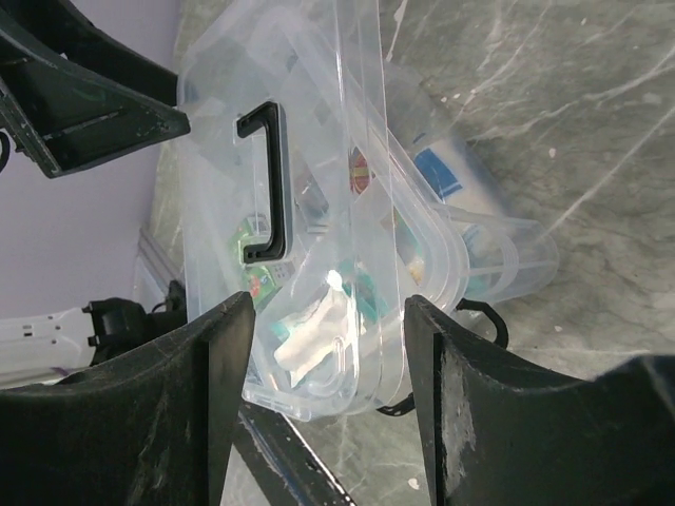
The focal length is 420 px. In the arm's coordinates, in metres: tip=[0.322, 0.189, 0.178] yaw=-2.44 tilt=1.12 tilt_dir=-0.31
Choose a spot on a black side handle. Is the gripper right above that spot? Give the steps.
Black side handle: pixel (268, 115)
Going straight down, the gripper lands at: (413, 288)
Gap right in the picture ≈ -0.064 m
Gap up in the picture ≈ 0.083 m
Picture right, in the arm's axes = (cos(yaw), sin(yaw)) = (cos(-2.44), sin(-2.44)) = (-0.764, -0.645)
Picture up, in the arm's axes = (-sin(yaw), cos(yaw)) = (0.645, -0.764)
Move = gap right × picture right + gap up × picture up = -0.064 × (-0.764, -0.645) + 0.083 × (0.645, -0.764) = (0.102, -0.022) m
New position = tip + move = (0.322, 0.189) + (0.102, -0.022) = (0.424, 0.167) m
Distance to move = √(0.102² + (-0.022)²) = 0.104 m
Lined up (within 0.02 m)? 0.104 ≥ 0.02, so no
